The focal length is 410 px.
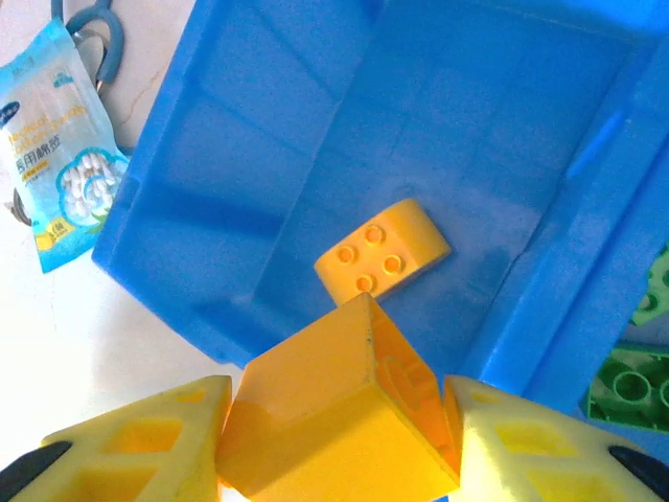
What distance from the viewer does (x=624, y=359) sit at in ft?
0.558

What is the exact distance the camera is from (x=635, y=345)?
174 millimetres

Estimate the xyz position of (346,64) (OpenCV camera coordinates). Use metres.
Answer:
(0.008, -0.103, 0.226)

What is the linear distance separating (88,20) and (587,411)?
0.412 metres

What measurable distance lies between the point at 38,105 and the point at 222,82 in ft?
0.744

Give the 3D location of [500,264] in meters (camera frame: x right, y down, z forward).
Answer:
(0.085, 0.007, 0.207)

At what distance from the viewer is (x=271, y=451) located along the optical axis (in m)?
0.071

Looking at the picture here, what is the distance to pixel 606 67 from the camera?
191 mm

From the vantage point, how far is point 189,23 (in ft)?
0.476

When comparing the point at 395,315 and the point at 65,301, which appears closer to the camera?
the point at 395,315

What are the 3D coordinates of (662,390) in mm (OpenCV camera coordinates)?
(132, 56, 162)

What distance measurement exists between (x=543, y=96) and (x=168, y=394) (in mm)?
211

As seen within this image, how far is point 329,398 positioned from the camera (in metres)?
0.071

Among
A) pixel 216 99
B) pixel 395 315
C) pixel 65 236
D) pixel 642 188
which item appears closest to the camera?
pixel 642 188

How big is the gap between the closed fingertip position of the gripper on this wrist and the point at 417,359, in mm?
20

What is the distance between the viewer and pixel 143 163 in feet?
0.501

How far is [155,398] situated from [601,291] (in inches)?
4.04

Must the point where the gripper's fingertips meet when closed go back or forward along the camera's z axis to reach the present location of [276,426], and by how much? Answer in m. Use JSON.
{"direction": "back", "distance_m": 0.022}

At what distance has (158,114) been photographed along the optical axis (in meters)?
0.150

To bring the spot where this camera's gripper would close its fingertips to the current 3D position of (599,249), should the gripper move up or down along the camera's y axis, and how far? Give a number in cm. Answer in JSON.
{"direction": "up", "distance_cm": 3.4}

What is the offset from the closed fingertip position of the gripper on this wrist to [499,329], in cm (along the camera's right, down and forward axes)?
(4.5, -1.1, 2.1)

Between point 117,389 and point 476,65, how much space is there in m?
0.317

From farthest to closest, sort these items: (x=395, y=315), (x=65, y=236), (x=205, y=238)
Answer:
(x=65, y=236) → (x=395, y=315) → (x=205, y=238)

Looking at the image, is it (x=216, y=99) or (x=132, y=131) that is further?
(x=132, y=131)

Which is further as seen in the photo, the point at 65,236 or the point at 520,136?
the point at 65,236

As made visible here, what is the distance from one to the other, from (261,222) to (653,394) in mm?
196

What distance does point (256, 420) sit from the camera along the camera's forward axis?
7.6cm
